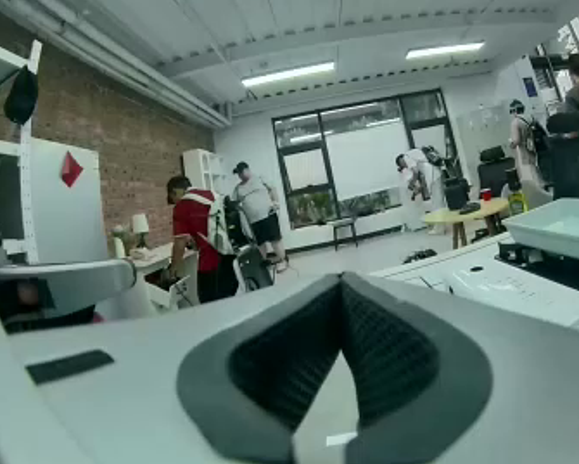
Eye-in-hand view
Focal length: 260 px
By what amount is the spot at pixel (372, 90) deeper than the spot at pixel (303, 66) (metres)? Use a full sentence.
Depth-wise, the spot at pixel (372, 90) exceeds the spot at pixel (303, 66) by 1.26 m.
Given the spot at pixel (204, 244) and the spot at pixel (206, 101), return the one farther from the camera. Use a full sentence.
Of the spot at pixel (204, 244) and the spot at pixel (206, 101), the one sitting further away is the spot at pixel (206, 101).
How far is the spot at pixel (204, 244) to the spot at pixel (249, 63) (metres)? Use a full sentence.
The spot at pixel (204, 244) and the spot at pixel (249, 63) are 2.43 m apart.
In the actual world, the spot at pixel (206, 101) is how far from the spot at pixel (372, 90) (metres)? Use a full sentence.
The spot at pixel (206, 101) and the spot at pixel (372, 90) are 2.83 m apart.
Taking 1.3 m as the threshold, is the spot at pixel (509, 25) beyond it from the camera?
Yep
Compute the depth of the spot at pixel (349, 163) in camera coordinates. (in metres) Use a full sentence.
From where the picture was taken, the spot at pixel (349, 163) is about 4.20 m away.
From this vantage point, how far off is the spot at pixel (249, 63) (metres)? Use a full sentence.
From the viewpoint of this photo, the spot at pixel (249, 63) is 2.90 m away.
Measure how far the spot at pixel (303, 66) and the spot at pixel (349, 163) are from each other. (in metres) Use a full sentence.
The spot at pixel (303, 66) and the spot at pixel (349, 163) are 2.01 m apart.
